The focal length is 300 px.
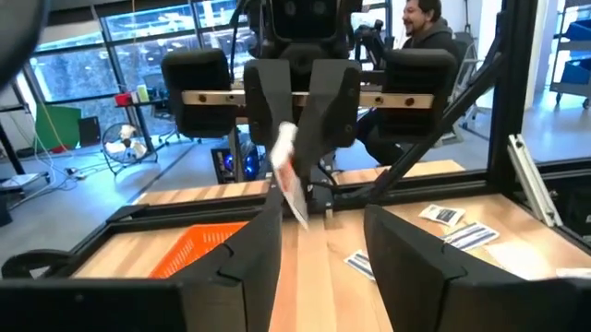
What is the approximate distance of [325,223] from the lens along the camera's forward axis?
526mm

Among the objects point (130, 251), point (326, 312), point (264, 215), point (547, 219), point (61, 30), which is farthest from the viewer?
point (61, 30)

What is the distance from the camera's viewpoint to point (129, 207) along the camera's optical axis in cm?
65.4

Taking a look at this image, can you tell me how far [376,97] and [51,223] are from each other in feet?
11.153

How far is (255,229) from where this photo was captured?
0.274 ft

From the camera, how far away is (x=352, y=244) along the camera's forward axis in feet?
1.510

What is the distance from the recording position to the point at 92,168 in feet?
13.286

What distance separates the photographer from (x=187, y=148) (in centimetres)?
434.1

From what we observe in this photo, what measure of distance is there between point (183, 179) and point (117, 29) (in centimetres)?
257.6

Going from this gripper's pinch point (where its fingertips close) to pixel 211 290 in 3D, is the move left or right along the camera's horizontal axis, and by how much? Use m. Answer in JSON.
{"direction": "left", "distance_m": 0.022}

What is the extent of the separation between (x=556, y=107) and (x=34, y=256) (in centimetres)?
503.6

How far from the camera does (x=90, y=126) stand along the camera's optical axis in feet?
14.432

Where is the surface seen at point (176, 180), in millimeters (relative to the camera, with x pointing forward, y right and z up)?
(3231, -1306, -124)

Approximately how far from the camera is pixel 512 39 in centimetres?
45.1

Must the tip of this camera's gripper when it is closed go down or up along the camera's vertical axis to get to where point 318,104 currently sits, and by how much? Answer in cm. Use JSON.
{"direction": "up", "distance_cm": 5.6}

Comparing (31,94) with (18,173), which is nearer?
(18,173)

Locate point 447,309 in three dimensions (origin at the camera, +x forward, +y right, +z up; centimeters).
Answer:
(5.8, 2.9, -2.8)

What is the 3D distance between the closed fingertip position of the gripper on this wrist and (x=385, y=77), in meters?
0.118

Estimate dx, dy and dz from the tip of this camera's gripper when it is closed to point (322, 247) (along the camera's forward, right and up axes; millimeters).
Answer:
(353, 29, -103)

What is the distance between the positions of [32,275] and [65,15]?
5017 mm

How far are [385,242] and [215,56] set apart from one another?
0.158 m

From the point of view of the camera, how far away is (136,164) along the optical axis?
4.025 meters

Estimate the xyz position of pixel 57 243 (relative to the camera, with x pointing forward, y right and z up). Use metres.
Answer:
(2.299, -1.864, -0.578)

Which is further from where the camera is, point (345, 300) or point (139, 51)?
point (139, 51)

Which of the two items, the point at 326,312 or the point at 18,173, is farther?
the point at 18,173

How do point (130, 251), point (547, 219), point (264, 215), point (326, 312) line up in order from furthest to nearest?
point (130, 251)
point (547, 219)
point (326, 312)
point (264, 215)
